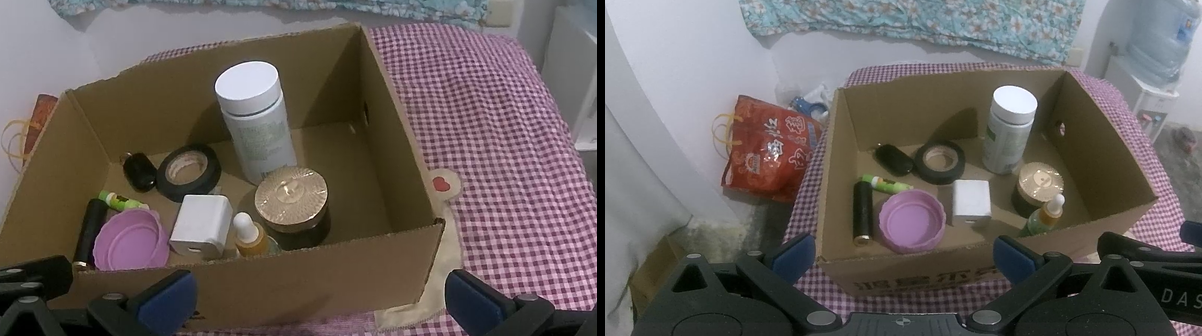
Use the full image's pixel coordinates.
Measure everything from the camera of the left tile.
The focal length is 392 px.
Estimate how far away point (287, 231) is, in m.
0.275
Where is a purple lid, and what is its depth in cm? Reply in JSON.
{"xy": [130, 245], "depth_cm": 31.1}
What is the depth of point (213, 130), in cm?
37.8
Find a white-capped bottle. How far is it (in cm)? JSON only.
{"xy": [255, 119], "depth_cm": 28.3}
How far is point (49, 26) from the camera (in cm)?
80.9
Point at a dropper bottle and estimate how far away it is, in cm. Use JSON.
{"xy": [250, 237], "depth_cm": 21.6}
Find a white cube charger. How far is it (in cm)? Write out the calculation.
Location: (202, 225)
Edges: (194, 255), (209, 194)
Span in the image = √((209 - 194)² + (255 - 194)²) = 63 px
True span ≈ 5.0 cm
Distance from the camera = focal length × true span / span in the image = 392 × 5.0 / 63 = 31.1 cm
